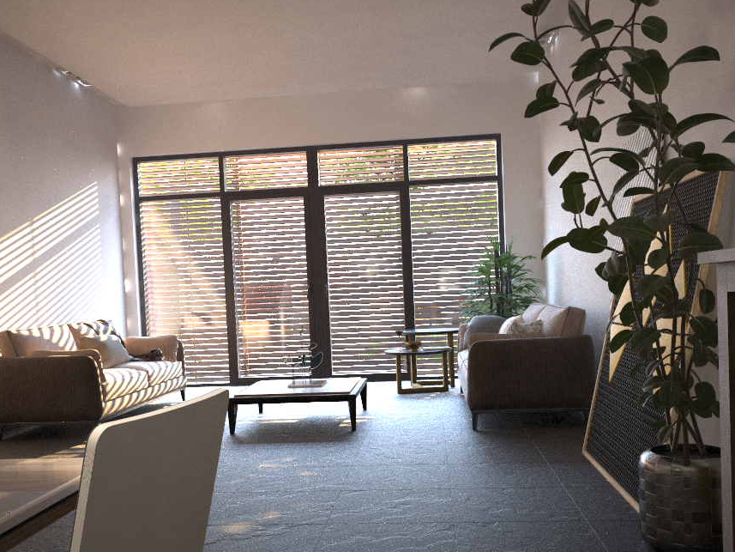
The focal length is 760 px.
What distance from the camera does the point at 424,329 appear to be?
898 cm

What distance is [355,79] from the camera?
8460 mm

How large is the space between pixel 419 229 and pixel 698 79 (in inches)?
220

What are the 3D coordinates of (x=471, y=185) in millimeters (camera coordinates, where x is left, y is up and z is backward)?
(-1251, 1081, -9299)

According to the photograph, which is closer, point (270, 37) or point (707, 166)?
point (707, 166)

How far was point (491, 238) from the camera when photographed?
8.43 m

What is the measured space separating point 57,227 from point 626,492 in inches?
245

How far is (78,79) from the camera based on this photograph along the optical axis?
27.1 ft

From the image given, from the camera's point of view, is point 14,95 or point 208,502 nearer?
point 208,502

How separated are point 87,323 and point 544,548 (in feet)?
19.0

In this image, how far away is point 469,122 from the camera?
30.0ft

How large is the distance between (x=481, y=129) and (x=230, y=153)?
3.07 meters

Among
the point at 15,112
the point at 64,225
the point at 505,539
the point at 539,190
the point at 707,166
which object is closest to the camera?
the point at 707,166

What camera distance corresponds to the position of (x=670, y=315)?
11.0ft

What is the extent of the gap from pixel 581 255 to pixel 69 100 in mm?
5584

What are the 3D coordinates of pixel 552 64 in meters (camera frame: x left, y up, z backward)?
(-1.91, 2.17, -8.06)

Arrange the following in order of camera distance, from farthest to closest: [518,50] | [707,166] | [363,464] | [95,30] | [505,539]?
[95,30] > [363,464] > [518,50] > [505,539] > [707,166]

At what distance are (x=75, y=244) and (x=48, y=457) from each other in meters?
3.34

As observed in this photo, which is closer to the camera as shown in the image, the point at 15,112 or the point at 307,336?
the point at 15,112

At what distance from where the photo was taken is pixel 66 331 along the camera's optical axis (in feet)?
23.0

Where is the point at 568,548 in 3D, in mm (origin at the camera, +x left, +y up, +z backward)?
(-827, -1119, -3082)

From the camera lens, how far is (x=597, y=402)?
15.6ft

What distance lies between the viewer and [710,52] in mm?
2692
